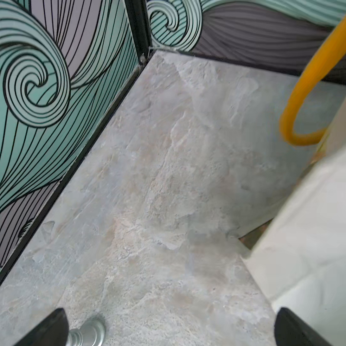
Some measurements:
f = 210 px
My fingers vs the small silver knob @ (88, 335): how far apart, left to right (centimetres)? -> left by 9.2 centimetres
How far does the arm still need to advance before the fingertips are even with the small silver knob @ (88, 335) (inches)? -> ~3.3 inches
